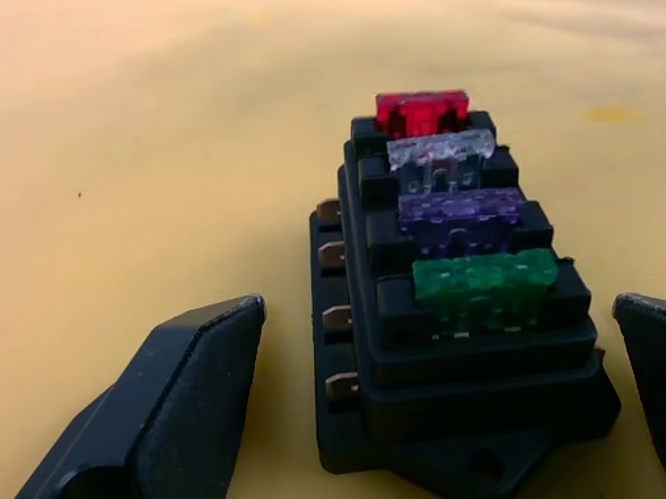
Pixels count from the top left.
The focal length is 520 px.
Would a sleeve tailored to the small black slotted fuse box at 459,361 be too loose on the green fuse at 478,293? -> yes
Would the green fuse at 478,293 be in the half of this photo touching the neighbouring image if the neighbour went on the left? -> no
